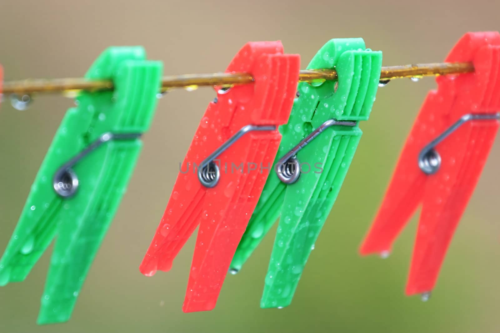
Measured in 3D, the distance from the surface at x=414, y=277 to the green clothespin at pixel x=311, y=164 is 2.3 inches.
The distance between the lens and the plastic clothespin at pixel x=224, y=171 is 9.4 inches.
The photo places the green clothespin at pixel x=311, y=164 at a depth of 9.7 inches.
